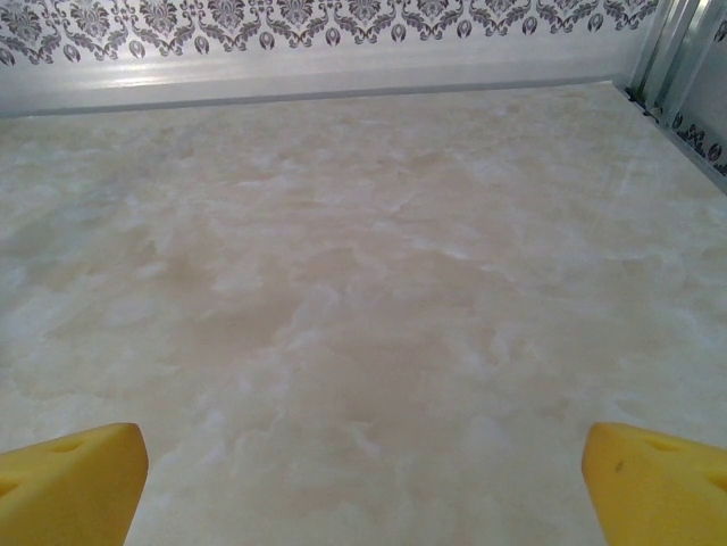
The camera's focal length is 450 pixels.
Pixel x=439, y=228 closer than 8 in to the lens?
No.
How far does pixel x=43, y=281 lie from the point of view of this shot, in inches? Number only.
10.1
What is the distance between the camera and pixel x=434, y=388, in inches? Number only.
7.8
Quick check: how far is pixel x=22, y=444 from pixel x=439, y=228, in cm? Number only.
23.2
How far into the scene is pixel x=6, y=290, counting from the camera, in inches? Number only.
9.9
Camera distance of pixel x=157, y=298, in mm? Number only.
242
